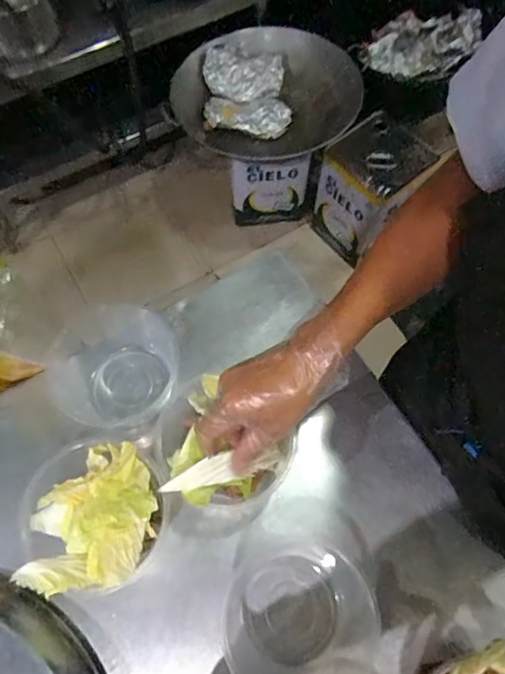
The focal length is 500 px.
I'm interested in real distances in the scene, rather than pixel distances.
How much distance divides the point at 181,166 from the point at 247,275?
1039 millimetres

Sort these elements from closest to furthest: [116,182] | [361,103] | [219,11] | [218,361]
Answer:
[218,361]
[219,11]
[361,103]
[116,182]

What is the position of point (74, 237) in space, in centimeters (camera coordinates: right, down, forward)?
(-54.5, -30.4, 153.1)

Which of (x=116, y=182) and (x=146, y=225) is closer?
(x=146, y=225)

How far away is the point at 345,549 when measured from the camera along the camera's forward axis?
0.562m

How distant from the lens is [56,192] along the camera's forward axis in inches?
60.80

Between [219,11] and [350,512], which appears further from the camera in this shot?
[219,11]

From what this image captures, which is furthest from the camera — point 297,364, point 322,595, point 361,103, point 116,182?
point 116,182

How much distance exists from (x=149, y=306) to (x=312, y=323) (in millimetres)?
1136

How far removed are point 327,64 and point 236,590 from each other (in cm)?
134.3

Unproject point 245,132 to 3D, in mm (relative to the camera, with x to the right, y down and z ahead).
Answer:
(-19, -543, 1324)

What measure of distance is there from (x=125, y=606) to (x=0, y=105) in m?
1.138

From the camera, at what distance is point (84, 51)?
1.158m

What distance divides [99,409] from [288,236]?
3.886ft

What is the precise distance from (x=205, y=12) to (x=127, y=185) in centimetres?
68.4

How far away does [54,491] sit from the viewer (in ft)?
1.618

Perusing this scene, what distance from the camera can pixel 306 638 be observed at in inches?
20.85

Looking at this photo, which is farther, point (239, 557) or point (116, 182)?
point (116, 182)

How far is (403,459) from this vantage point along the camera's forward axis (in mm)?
592

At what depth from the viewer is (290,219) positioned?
5.355ft

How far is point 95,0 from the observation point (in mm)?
1128

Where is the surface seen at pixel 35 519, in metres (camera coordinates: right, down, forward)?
(-0.218, 0.184, 0.502)

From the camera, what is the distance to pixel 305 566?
558 mm
